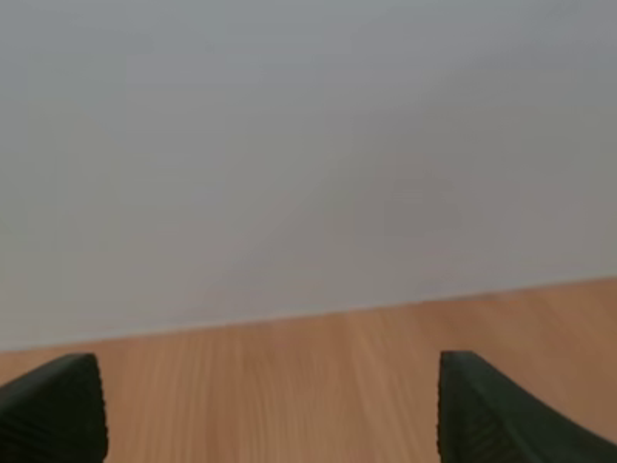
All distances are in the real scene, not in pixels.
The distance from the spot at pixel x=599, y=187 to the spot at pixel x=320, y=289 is 300 mm.
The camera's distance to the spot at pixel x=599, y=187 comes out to 587 mm.
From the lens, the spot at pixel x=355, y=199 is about 574 mm away.
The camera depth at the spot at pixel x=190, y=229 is 578 mm.
